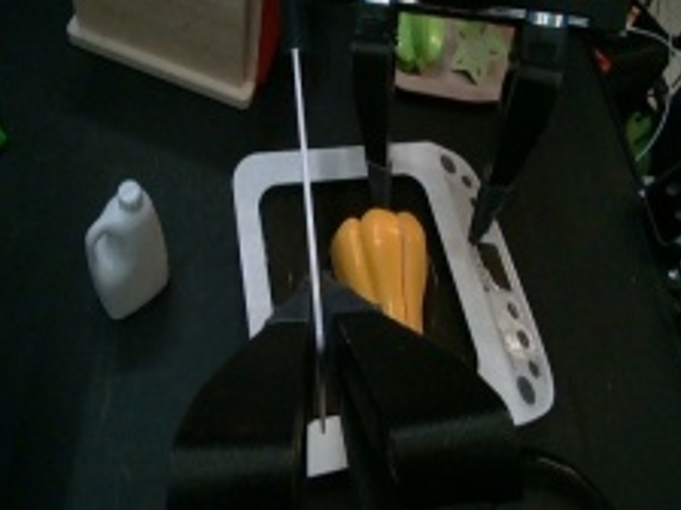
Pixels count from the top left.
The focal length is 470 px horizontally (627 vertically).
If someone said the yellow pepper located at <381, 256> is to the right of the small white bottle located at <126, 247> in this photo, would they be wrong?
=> no
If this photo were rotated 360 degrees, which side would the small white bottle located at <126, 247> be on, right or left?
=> left
